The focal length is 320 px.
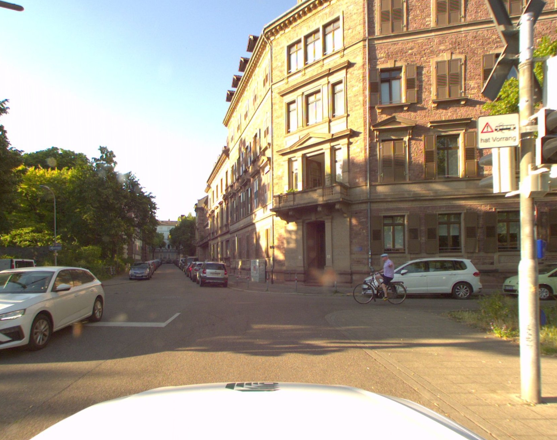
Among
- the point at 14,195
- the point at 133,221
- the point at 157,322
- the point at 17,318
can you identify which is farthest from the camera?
the point at 133,221

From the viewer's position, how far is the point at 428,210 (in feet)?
57.3

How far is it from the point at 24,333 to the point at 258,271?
18373mm

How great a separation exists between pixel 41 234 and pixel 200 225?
30.5 metres

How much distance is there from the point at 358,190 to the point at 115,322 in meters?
14.4

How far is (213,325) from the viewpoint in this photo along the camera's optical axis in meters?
6.78

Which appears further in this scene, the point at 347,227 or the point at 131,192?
the point at 131,192

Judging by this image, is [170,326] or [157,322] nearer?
[170,326]

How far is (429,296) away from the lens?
12.6 metres

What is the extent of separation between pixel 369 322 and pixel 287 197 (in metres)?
13.3

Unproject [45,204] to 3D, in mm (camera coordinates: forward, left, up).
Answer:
(49053, 37349, 2599)

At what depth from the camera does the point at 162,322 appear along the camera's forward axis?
6896mm

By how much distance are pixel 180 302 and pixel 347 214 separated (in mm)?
11270

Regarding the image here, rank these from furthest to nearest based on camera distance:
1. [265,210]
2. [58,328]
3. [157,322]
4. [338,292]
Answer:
[265,210] > [338,292] > [157,322] > [58,328]

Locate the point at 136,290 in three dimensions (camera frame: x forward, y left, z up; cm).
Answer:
(1397, 653, -318)

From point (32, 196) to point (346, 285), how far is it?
144 ft

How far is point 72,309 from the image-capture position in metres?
6.28

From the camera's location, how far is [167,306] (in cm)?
932

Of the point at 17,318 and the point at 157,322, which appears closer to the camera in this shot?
the point at 17,318

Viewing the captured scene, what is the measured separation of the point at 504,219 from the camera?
17.9 metres

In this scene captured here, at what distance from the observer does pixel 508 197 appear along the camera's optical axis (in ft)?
56.5

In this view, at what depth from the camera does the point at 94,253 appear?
1157 inches

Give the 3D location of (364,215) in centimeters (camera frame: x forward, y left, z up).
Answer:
(1794, -448, 16)
